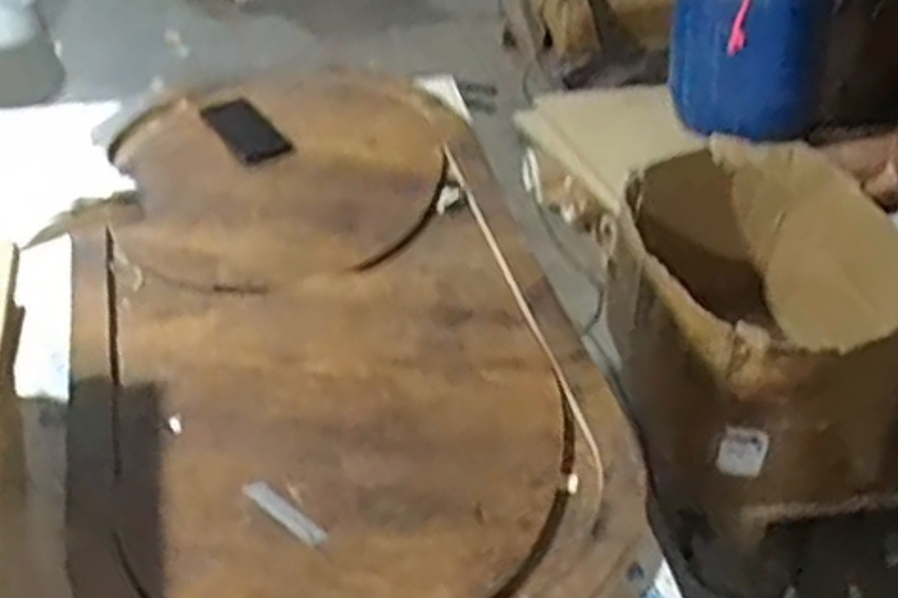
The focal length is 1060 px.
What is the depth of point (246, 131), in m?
1.563
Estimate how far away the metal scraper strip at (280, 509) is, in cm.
99.7
